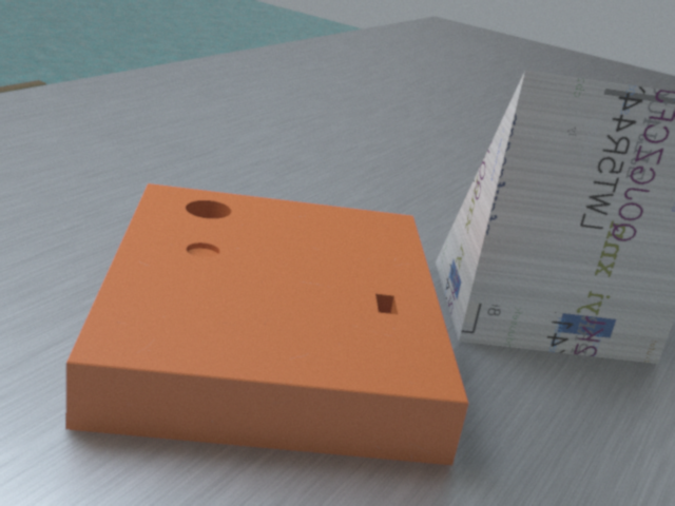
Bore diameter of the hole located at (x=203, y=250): 1.7 cm
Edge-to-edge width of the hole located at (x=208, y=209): 2.5 cm
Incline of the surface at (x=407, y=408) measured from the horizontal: 90 degrees
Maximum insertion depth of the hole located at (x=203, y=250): 0.3 cm
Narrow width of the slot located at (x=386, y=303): 0.9 cm
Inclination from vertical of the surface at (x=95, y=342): 90 degrees
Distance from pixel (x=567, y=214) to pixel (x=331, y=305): 12.2 cm
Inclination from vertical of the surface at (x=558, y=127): 0 degrees
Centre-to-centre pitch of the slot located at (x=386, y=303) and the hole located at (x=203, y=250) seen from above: 9.5 cm
